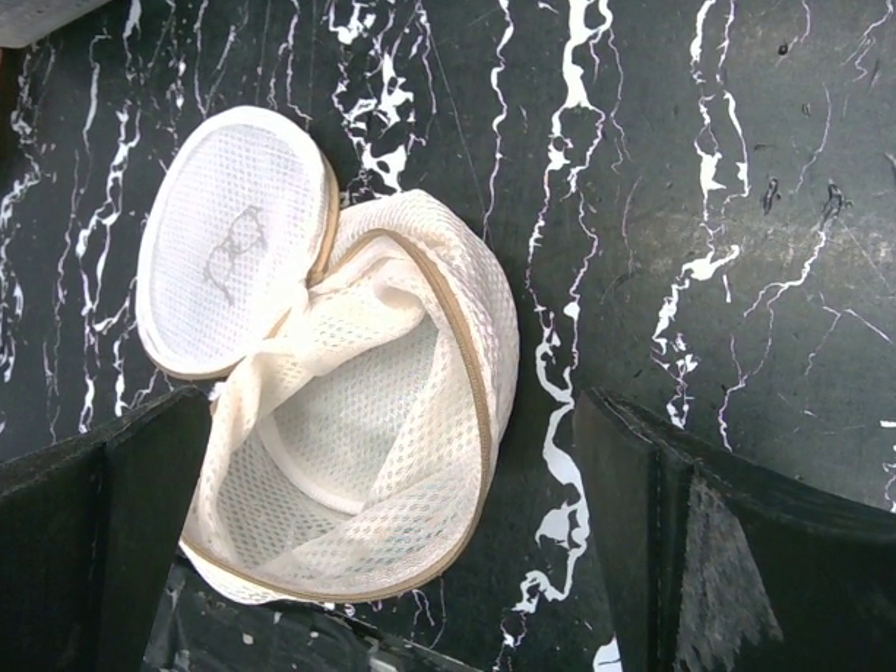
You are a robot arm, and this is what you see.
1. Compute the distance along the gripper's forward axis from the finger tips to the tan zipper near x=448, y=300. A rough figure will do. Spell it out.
seven centimetres
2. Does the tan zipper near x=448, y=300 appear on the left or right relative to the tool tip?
right
